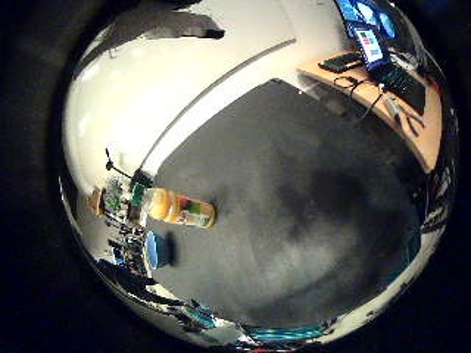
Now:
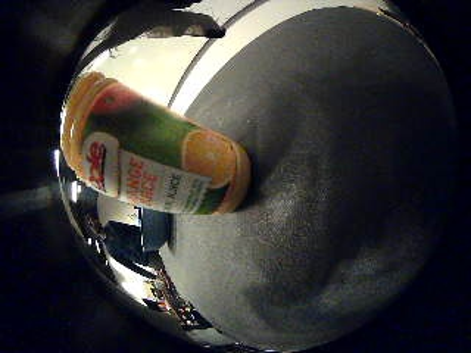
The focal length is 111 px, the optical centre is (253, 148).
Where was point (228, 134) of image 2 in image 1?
[205, 197]
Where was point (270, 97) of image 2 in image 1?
[220, 183]
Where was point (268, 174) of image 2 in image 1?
[220, 213]
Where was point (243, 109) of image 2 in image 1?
[210, 186]
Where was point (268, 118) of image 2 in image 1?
[219, 193]
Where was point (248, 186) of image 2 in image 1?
[214, 217]
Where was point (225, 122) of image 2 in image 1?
[203, 190]
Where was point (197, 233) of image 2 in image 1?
[196, 241]
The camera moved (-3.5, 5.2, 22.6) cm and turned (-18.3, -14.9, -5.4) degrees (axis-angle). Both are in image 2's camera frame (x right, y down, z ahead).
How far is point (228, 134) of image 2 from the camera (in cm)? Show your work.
Same point in image 1: (205, 197)
Lens distortion: too large to triangulate
Depth by eye ≈ 14.8 cm
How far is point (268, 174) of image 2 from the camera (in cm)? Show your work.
Same point in image 1: (220, 213)
Lens distortion: too large to triangulate
Depth by eye ≈ 8.6 cm
